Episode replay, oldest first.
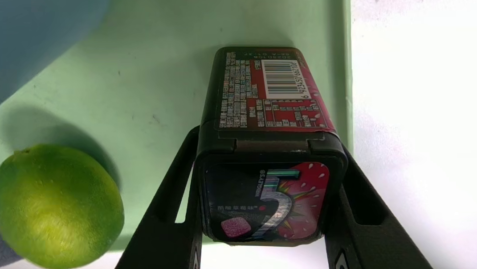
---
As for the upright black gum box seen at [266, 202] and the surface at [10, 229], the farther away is the surface at [10, 229].
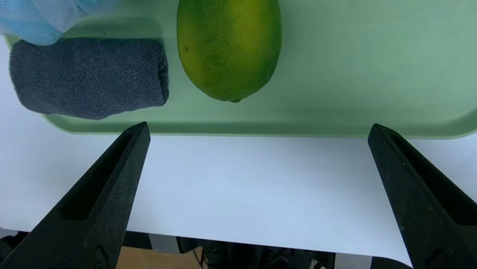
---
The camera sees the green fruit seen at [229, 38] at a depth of 160mm.
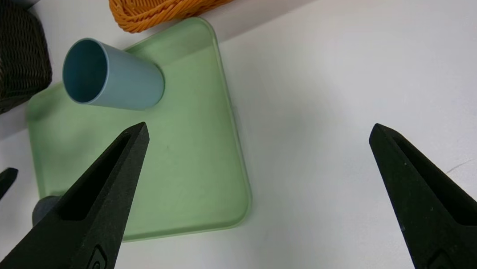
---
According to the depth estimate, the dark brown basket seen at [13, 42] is 430mm from the camera.
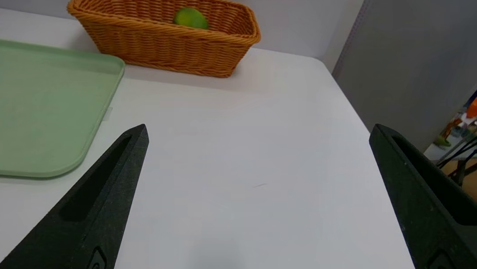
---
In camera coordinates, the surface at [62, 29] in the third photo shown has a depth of 487mm.
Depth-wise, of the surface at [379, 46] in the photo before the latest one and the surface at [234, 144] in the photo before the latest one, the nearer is the surface at [379, 46] in the photo before the latest one.
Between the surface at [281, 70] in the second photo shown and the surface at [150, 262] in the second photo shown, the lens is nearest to the surface at [281, 70] in the second photo shown.
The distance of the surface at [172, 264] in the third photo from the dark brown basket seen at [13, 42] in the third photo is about 404mm.
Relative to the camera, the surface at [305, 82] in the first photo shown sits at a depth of 114mm.
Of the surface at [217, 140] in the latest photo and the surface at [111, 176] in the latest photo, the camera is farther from the surface at [217, 140] in the latest photo.
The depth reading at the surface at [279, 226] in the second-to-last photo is 329mm.
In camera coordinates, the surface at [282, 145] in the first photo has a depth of 84mm.
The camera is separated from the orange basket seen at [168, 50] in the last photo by 467mm.
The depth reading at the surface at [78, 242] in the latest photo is 64mm.
